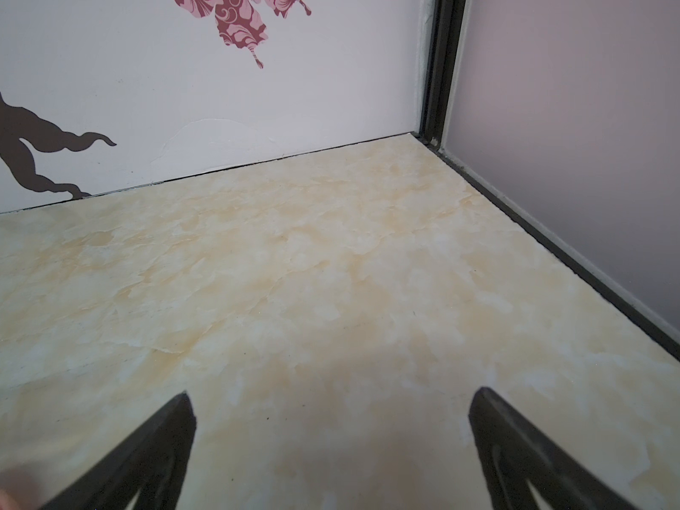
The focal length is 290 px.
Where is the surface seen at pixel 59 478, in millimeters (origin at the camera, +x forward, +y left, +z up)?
(161, 158, -118)

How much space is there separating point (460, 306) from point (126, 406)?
0.242m

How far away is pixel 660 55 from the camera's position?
220mm

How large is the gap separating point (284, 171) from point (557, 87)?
1.058 ft

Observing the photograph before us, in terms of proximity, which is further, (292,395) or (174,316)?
(174,316)

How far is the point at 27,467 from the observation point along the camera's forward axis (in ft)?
0.545

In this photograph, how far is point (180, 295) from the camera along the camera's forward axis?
25.0 centimetres

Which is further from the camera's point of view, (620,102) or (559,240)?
(559,240)

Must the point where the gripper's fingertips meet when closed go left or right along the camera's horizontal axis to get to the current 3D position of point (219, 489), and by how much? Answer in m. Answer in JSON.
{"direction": "left", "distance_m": 0.060}

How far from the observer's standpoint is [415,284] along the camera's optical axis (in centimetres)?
24.2

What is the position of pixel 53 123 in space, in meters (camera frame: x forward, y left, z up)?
(0.362, 0.381, 0.165)

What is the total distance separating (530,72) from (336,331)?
34.3cm

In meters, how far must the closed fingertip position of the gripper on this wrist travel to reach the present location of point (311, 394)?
0.098

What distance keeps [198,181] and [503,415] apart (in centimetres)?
41.4

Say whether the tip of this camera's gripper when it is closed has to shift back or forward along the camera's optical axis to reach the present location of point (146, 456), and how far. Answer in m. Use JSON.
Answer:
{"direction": "back", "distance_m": 0.024}

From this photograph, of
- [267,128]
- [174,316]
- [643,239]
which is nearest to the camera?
[174,316]

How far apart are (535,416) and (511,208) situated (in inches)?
11.13

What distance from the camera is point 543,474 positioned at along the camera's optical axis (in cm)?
6.8

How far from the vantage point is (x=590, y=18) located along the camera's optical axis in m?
0.255

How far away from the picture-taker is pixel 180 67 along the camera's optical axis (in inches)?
14.47

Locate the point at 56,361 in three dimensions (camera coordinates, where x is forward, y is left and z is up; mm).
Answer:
(212, 213, -74)

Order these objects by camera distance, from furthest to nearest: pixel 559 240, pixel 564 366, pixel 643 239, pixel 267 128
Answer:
1. pixel 267 128
2. pixel 559 240
3. pixel 643 239
4. pixel 564 366

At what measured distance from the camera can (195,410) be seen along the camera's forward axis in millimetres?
183

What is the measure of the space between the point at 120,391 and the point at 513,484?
22.8 centimetres

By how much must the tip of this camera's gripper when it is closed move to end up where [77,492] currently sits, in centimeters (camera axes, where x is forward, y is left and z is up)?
(-3.7, 5.1, 0.0)

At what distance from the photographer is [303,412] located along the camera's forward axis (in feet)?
0.587

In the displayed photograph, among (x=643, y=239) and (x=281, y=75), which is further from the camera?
(x=281, y=75)
